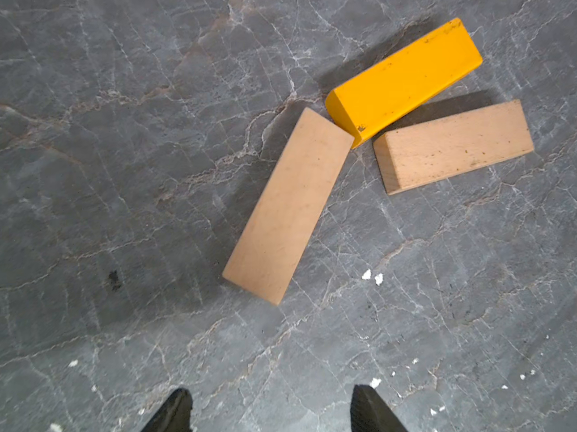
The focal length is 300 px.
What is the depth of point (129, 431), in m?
0.14
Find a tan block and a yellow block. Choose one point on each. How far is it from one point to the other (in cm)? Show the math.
Tan block: at (287, 206), depth ≈ 14.3 cm
Yellow block: at (403, 76), depth ≈ 15.9 cm
Difference across the image ≈ 9.1 cm
Depth difference = 15.9 − 14.3 = 1.6 cm
Straight-line distance = √(difference across the image² + depth difference²) = √(9.1² + 1.6²) = 9.2 cm
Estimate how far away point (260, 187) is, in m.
0.16
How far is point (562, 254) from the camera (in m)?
0.18
